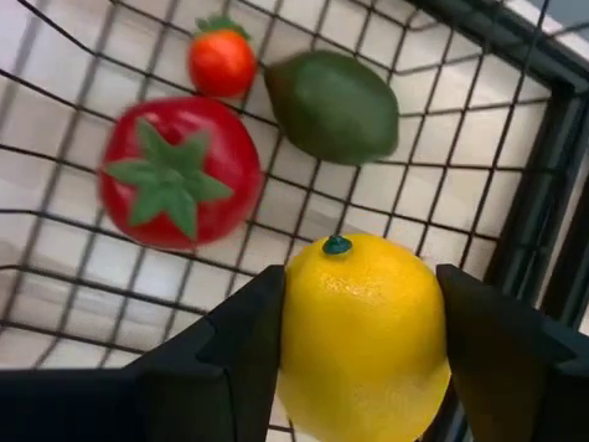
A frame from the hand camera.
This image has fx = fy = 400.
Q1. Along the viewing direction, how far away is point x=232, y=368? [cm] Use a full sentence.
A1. In this image, the depth of point x=232, y=368 is roughly 6.3cm.

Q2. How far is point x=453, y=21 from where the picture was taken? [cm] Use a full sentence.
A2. The camera sees point x=453, y=21 at a depth of 24.0cm.

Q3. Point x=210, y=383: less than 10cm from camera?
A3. Yep.

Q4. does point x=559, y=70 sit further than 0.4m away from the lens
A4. Nope.

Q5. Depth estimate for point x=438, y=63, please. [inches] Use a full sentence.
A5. Looking through the camera, point x=438, y=63 is about 9.0in away.

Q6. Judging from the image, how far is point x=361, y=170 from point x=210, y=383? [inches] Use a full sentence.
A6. The distance from point x=361, y=170 to point x=210, y=383 is 8.0in.

